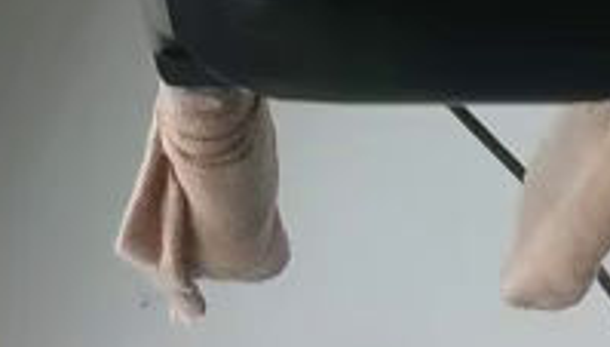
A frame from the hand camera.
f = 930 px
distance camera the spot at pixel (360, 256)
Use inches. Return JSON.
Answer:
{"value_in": 48.7}
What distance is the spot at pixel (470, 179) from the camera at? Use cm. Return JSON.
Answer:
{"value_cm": 121.8}
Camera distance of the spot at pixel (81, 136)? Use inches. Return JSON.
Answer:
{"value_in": 60.5}
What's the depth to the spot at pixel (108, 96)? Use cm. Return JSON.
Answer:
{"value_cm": 155.3}
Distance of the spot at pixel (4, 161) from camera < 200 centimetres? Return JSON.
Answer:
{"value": true}
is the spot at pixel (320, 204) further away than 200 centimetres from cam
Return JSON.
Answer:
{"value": false}
